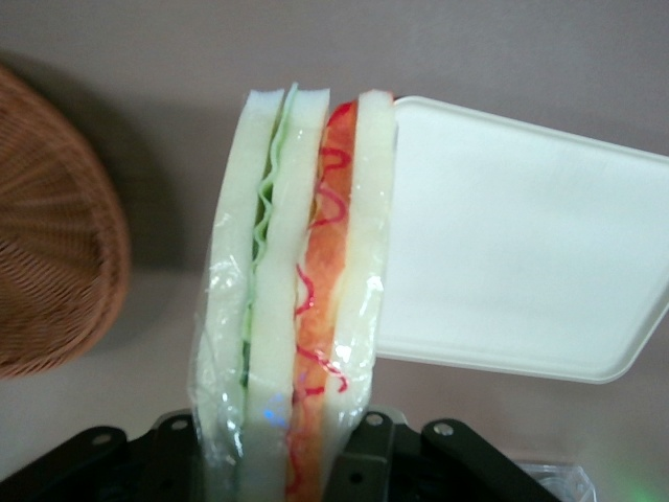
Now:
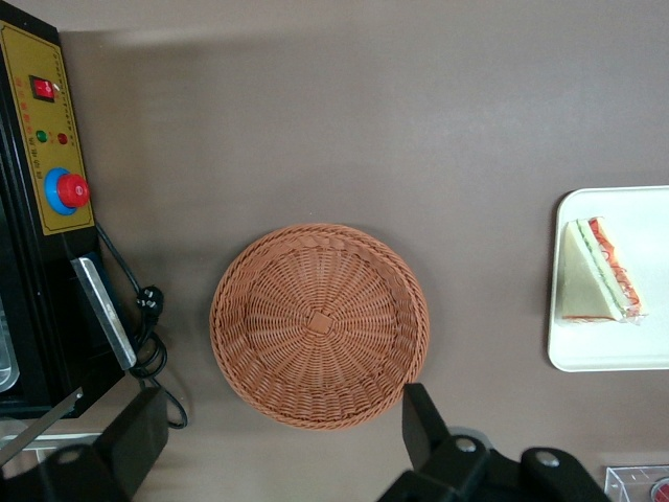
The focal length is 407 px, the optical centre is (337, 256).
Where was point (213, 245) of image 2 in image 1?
out of view
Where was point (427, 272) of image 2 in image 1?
[158, 179]
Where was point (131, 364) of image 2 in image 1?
out of view
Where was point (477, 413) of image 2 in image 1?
hidden
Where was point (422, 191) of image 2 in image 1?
[156, 37]
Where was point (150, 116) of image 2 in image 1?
out of view
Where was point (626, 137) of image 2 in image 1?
[499, 35]
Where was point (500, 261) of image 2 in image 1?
hidden
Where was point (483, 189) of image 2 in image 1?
[261, 62]
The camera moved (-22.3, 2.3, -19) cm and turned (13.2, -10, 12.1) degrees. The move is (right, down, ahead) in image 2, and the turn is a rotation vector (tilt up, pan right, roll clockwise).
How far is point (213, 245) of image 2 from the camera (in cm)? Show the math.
Same point in image 1: out of view, so can't triangulate
Depth by eye ≈ 57.5 cm
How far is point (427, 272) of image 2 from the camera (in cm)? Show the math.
Same point in image 1: (158, 179)
Lens distortion: small
With the camera's turn undone = (158, 179) rotated by (-13.2, 10, -12.1) degrees = (237, 304)
Disparity in x = 237 − 427 = -190 px
Pixels from centre = 237 − 337 = -100 px
Depth = (focal length × move right − pixels from centre × move ahead) ÷ disparity = (407 × (-22.3) − (-100) × (-19)) ÷ (-190) = (-9076.1 − 1900) ÷ (-190) = -10976.1 ÷ (-190) = 57.8 cm
